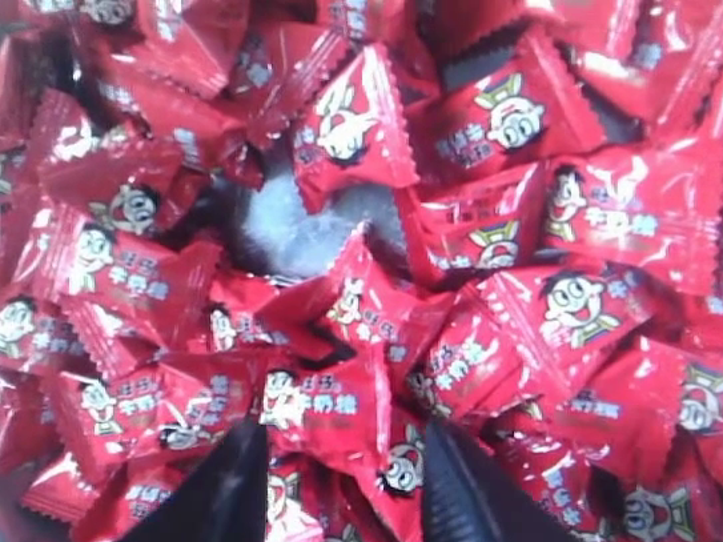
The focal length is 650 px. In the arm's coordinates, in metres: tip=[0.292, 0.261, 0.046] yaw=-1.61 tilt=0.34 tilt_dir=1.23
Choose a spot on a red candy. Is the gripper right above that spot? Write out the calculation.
Red candy: at (349, 140)
Spot straight below the gripper: (382, 410)
Gap right in the image ≈ -0.014 m
Gap up in the image ≈ 0.057 m
Image right, in the arm's axes = (cos(yaw), sin(yaw)) = (cos(-1.61), sin(-1.61)) = (-0.039, -0.999)
Image up, in the arm's axes = (-sin(yaw), cos(yaw)) = (0.999, -0.039)
Move = gap right · image right + gap up · image up = -0.014 · (-0.039, -0.999) + 0.057 · (0.999, -0.039) = (0.057, 0.012) m
Goal = tip + move = (0.292, 0.261) + (0.057, 0.012) = (0.349, 0.273) m
Distance to move = √(0.057² + 0.012²) = 0.058 m
Lined up (within 0.02 m)? 0.058 ≥ 0.02, so no
